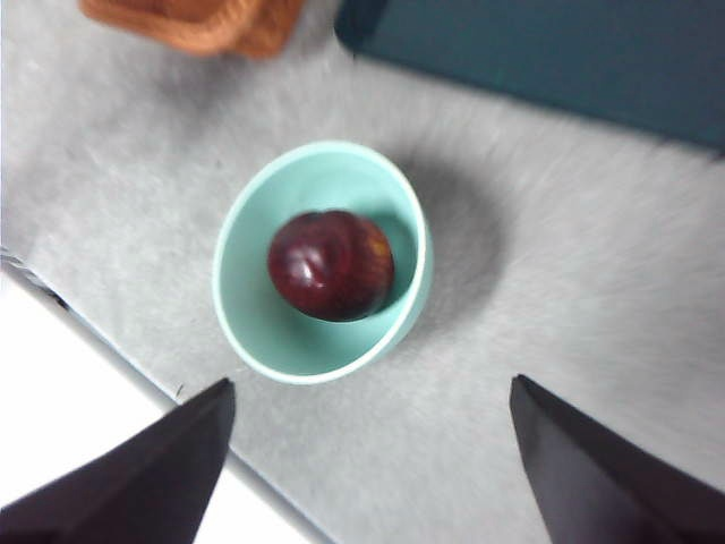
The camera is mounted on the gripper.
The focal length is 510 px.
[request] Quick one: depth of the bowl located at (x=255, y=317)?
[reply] The depth is 27.6 cm.
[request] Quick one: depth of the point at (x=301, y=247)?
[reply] The depth is 24.5 cm.
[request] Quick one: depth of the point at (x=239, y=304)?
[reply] The depth is 27.6 cm.
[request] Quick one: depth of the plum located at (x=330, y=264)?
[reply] The depth is 24.2 cm.
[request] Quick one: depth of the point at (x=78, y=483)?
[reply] The depth is 7.8 cm.
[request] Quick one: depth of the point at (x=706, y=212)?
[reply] The depth is 22.9 cm.
